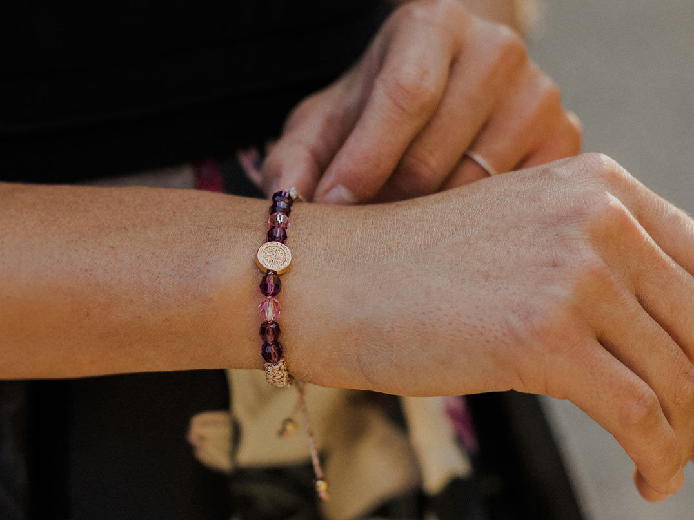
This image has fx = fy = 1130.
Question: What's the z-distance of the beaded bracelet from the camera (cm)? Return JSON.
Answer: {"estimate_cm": 33.7}

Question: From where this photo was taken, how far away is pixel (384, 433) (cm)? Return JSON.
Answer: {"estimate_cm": 43.1}

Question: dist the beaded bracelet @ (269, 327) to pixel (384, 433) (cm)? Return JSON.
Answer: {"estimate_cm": 11.0}

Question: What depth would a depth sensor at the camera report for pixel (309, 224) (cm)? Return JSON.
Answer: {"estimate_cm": 35.1}

